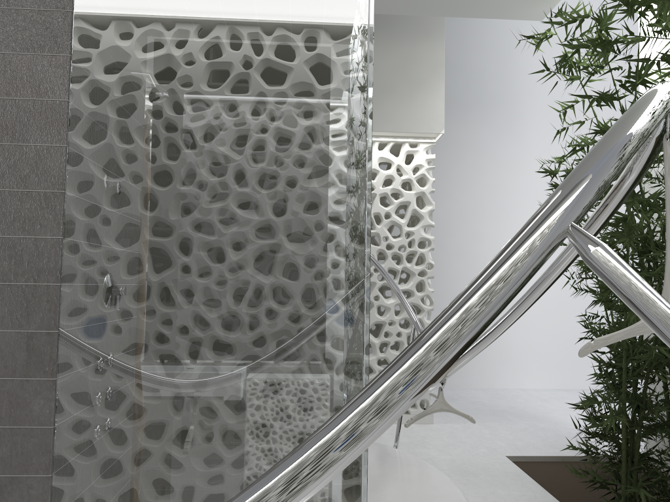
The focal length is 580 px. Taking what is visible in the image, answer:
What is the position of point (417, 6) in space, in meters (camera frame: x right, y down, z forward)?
(0.73, -2.19, 5.19)

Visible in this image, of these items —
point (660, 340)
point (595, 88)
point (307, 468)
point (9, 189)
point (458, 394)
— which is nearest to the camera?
point (307, 468)

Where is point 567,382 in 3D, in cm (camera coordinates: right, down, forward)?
(350, 198, 874)

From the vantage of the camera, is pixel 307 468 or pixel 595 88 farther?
pixel 595 88

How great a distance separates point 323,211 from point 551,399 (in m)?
7.15

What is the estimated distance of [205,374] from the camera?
166 cm

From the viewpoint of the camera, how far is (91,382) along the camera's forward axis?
1.64m

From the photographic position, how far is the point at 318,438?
0.72 meters

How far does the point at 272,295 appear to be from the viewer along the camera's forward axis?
1682 mm

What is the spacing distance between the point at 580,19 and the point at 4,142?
3463 millimetres

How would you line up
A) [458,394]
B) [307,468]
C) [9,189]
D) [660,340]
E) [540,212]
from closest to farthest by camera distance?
[307,468] → [540,212] → [9,189] → [660,340] → [458,394]

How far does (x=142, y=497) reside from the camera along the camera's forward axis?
1629 mm

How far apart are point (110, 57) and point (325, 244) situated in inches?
32.9

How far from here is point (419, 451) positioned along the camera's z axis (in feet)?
17.3

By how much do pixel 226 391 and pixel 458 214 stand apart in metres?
7.52

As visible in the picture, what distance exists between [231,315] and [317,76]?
0.75m

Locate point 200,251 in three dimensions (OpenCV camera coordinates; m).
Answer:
(-0.39, 0.00, 1.68)

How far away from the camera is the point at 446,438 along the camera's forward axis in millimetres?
5748

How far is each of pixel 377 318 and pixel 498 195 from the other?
11.8 feet

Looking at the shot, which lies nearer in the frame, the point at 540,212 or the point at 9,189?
the point at 540,212

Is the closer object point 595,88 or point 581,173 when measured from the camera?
point 581,173

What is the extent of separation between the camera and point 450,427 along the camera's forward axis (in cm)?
621

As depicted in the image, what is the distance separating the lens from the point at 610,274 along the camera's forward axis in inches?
31.1
